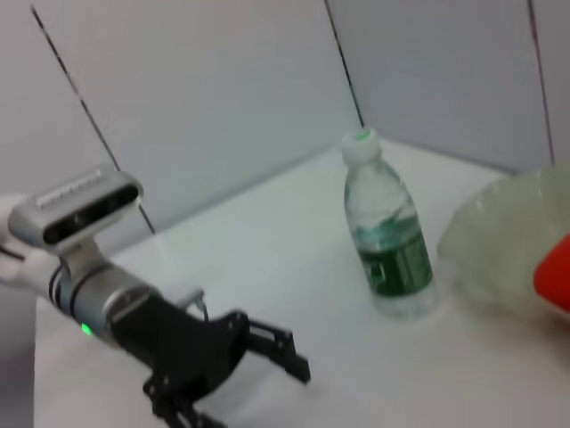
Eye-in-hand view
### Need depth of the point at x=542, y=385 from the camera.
0.387 m

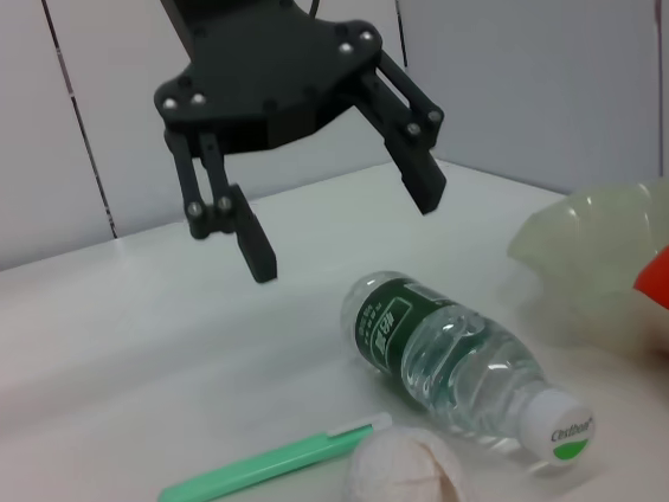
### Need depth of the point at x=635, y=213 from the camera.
0.528 m

